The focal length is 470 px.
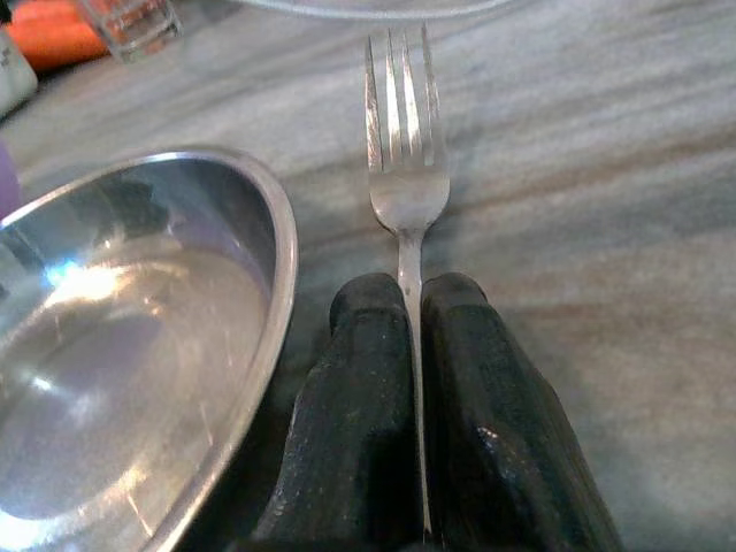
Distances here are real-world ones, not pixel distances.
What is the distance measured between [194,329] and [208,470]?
0.067m

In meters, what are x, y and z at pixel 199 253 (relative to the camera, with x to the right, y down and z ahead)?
(-0.054, -0.005, 0.150)

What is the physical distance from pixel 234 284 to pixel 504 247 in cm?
7.7

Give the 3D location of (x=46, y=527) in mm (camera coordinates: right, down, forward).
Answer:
(-75, 60, 108)

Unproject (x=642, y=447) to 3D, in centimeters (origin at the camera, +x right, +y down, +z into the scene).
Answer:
(4.5, 2.9, 7.7)

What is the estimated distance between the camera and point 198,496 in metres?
0.068

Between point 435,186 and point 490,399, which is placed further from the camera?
point 435,186

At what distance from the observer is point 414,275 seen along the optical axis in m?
0.118

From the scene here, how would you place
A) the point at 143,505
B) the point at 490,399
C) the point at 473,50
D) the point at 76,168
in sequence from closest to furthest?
1. the point at 490,399
2. the point at 143,505
3. the point at 473,50
4. the point at 76,168

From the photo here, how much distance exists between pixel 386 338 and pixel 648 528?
4.8 cm

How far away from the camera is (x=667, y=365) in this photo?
85 millimetres

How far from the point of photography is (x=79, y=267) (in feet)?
0.524

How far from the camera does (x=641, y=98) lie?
13.2 cm

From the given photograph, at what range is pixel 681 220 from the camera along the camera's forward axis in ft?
0.338

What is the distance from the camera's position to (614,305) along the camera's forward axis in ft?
0.313

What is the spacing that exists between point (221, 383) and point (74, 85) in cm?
34.8

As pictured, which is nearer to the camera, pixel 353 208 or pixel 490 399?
pixel 490 399

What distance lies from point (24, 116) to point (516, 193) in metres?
0.382

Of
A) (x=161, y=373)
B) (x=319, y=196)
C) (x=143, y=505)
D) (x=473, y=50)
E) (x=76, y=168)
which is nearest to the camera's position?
(x=143, y=505)

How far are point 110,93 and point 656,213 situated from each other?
13.03 inches

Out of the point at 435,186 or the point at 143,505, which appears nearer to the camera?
the point at 143,505

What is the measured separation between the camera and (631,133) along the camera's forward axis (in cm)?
12.4

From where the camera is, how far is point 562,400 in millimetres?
84
